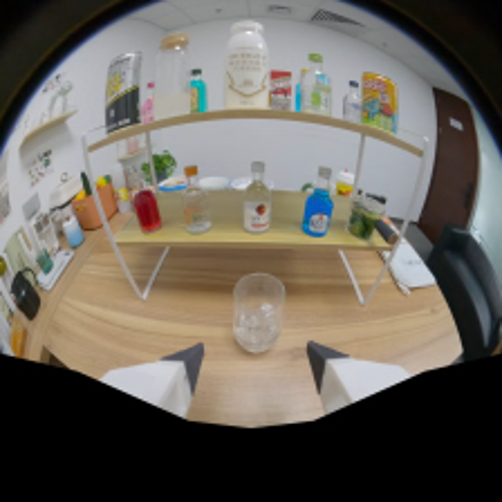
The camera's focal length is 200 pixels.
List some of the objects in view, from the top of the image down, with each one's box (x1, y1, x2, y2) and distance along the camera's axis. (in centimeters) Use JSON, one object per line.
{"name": "two-tier shelf rack", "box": [81, 110, 428, 305], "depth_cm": 28.4}
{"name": "glass jar with leaves", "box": [141, 150, 177, 184], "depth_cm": 123.3}
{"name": "clear glass bottle", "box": [244, 161, 271, 233], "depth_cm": 24.6}
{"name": "blue liquid bottle", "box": [303, 166, 334, 238], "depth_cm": 24.7}
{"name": "clear glass bottle", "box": [182, 166, 211, 233], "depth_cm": 24.5}
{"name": "red liquid bottle", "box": [134, 188, 161, 233], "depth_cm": 26.0}
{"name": "glass jar with lid", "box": [347, 190, 385, 240], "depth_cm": 24.1}
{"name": "clear drinking glass", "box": [233, 273, 285, 354], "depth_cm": 29.1}

